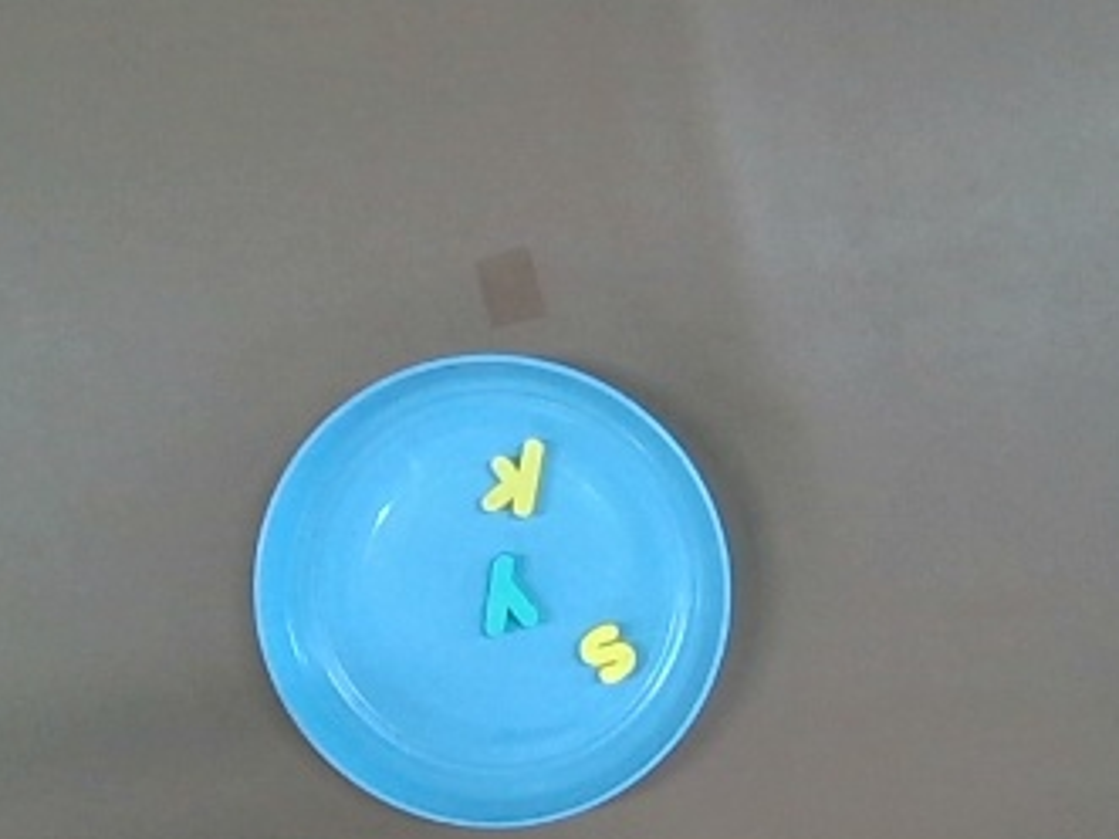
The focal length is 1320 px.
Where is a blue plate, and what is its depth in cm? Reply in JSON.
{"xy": [370, 630], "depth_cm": 56.4}
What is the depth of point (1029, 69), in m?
0.549
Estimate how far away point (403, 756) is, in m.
0.563
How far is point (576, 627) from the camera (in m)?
0.563
